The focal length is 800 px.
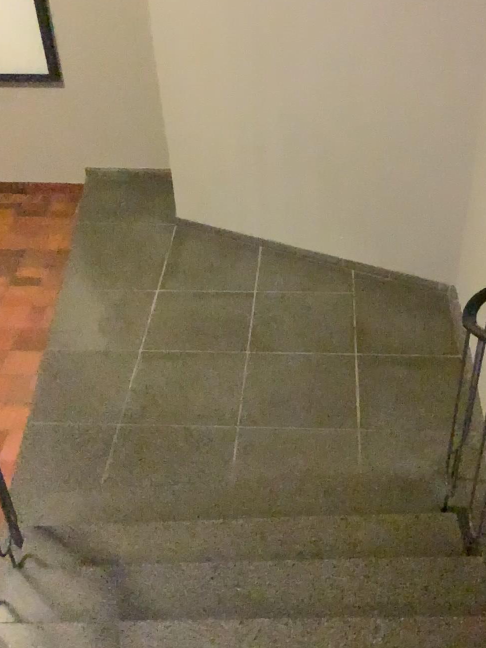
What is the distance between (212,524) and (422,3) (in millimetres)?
2555

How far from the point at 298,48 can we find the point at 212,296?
4.84 feet

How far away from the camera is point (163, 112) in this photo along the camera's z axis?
4.79 meters

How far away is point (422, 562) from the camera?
2755mm

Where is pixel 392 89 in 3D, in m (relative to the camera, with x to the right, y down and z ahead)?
(0.76, -1.20, 4.02)

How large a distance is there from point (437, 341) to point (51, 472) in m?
2.10

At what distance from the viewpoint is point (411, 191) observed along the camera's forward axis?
170 inches

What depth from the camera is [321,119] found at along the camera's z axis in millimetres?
4316

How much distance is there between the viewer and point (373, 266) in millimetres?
4755

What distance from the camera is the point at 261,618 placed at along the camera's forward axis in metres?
2.41

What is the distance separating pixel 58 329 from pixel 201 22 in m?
1.87

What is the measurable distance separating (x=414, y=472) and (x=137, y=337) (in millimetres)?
1750

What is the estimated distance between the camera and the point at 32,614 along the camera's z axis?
8.17 feet

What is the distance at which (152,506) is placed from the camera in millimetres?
3335

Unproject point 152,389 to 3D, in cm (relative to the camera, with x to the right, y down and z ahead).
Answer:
(-46, 34, 411)

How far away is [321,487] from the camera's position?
3435 mm

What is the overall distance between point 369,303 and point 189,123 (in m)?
1.52

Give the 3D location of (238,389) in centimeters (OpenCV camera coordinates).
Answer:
(-2, 34, 408)
